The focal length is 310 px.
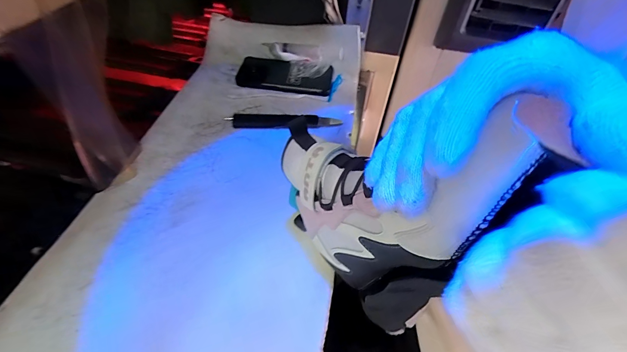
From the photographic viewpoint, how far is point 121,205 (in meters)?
0.376

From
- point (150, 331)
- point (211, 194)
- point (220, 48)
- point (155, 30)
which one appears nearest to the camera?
point (150, 331)

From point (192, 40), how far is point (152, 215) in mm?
523

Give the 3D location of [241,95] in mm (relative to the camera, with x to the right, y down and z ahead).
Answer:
(-121, -137, 531)

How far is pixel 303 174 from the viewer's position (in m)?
0.267

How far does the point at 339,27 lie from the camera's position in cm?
54.2

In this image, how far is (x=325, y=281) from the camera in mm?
335

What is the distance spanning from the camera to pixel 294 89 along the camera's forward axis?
0.539m

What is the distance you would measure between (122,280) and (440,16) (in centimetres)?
67.7

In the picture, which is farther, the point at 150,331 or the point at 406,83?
the point at 406,83

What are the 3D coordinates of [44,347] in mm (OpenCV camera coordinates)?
(-235, 150, 274)

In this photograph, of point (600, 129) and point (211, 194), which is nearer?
point (600, 129)

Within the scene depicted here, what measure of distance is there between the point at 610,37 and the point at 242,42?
0.557m

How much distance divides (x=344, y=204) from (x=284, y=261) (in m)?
0.150

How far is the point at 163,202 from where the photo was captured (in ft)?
1.258

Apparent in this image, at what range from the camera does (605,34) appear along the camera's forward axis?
0.599 feet

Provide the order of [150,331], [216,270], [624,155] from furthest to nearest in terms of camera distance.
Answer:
[216,270]
[150,331]
[624,155]

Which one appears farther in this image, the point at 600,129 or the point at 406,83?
the point at 406,83

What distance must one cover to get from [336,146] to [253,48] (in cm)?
42.6

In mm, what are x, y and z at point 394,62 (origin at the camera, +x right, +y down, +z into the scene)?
(162, -226, 623)

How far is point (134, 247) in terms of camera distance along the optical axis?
1.132 feet

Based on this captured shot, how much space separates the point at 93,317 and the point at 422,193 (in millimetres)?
322

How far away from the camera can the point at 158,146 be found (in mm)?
438
